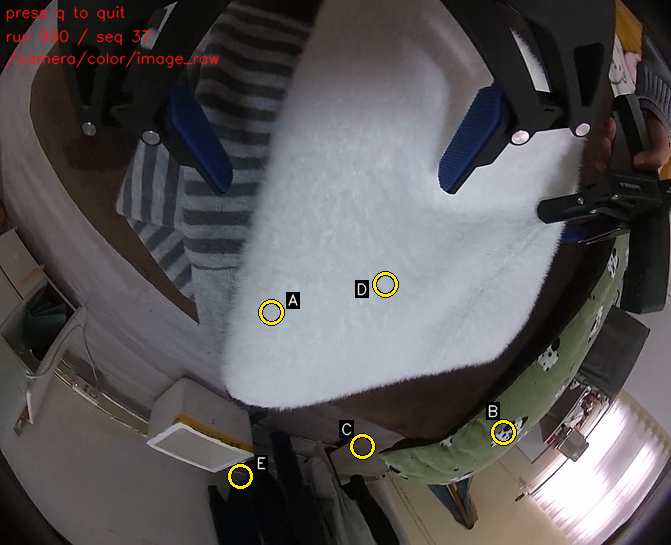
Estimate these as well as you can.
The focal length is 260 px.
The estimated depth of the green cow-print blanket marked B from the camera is 451 mm.
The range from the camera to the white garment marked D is 148 mm.
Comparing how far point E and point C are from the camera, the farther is point C.
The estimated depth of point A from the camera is 135 mm.
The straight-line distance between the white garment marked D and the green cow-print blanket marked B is 648 mm.
